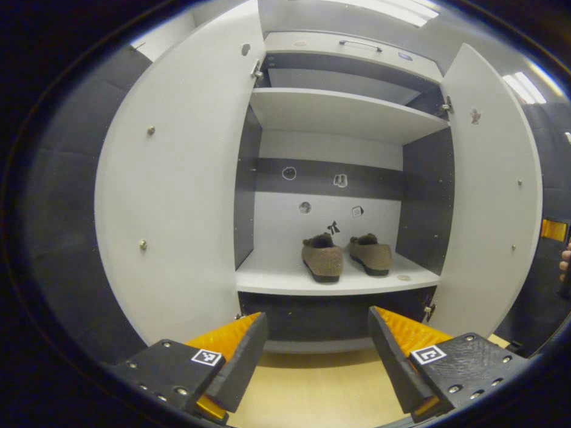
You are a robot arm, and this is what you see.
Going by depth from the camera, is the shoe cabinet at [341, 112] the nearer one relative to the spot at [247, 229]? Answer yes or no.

yes

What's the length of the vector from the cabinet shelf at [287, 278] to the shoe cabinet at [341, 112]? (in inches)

20.0 in

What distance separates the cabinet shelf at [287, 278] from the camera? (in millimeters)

443 mm

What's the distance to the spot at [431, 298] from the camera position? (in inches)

14.7 in

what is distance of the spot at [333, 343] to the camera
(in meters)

0.435 m

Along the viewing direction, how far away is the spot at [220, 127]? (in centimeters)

25.4 cm

